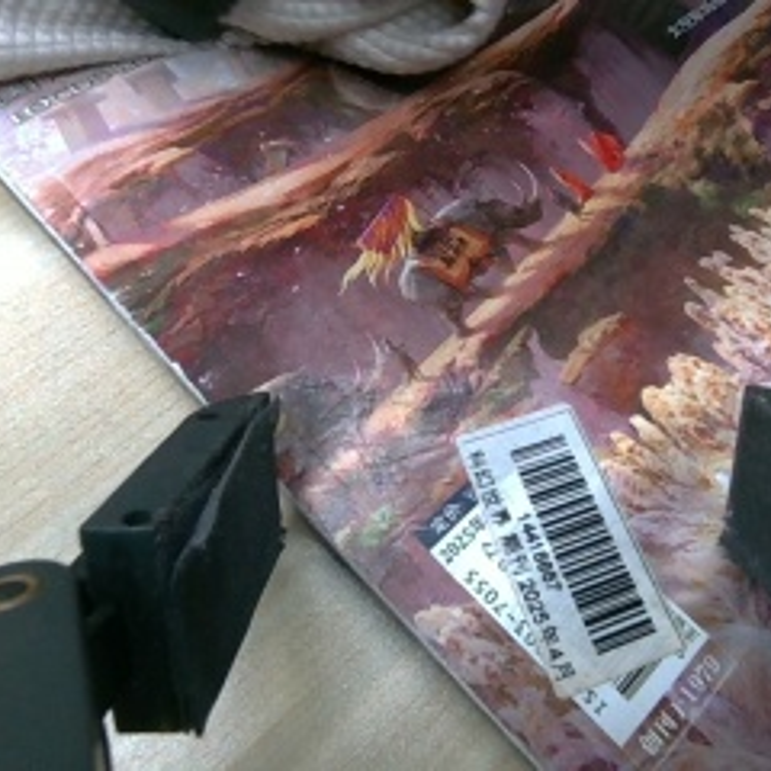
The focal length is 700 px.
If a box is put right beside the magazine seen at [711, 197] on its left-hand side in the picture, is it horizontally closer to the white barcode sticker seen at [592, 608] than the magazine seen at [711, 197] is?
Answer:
Yes.
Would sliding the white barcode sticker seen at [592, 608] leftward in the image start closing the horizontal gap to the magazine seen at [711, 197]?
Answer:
No.
